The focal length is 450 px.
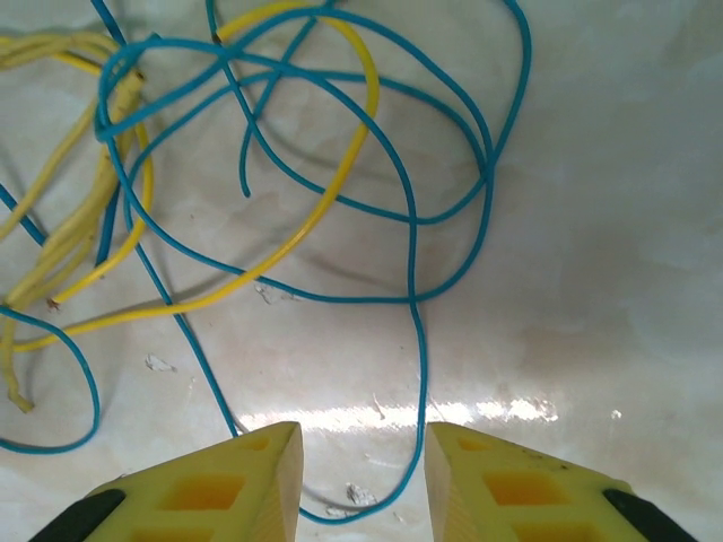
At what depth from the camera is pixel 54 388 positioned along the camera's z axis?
16.3 centimetres

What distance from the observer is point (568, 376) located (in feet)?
0.408

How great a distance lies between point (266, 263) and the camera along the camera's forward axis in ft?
0.446

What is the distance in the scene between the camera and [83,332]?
0.513ft

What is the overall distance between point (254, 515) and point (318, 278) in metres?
0.081

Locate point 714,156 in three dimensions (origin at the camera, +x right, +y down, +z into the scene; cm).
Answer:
(8.7, -2.9, 10.8)

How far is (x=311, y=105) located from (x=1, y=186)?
0.375 feet

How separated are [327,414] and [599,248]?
0.094m

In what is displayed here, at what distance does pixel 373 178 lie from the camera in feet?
0.414

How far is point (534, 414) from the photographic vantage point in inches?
5.05

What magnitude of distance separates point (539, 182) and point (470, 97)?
0.029 m

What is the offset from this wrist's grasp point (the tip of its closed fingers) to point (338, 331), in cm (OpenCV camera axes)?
(-0.8, -1.8, 4.3)

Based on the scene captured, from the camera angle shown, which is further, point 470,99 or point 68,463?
point 68,463

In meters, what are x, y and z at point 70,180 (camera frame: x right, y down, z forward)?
(-0.097, -0.032, 0.147)

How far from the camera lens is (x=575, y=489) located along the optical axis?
64 millimetres

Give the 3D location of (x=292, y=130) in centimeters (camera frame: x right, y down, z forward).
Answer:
(-2.0, -4.2, 12.8)

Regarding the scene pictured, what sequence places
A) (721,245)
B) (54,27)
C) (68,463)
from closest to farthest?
(721,245), (54,27), (68,463)

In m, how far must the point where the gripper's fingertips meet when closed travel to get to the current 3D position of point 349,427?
0.050

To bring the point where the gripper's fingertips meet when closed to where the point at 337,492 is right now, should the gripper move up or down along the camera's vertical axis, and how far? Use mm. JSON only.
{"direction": "down", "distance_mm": 36}

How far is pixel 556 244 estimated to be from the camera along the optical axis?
0.119 meters

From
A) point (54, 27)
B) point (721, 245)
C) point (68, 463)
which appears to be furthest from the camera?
point (68, 463)

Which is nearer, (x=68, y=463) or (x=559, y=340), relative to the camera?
(x=559, y=340)

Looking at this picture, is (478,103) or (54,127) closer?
(478,103)

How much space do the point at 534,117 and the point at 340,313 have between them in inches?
3.00

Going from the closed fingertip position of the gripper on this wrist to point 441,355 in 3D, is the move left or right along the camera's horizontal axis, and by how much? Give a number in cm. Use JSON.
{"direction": "right", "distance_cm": 2.3}

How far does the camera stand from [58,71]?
0.141 m

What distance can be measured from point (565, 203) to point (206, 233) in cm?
10.5
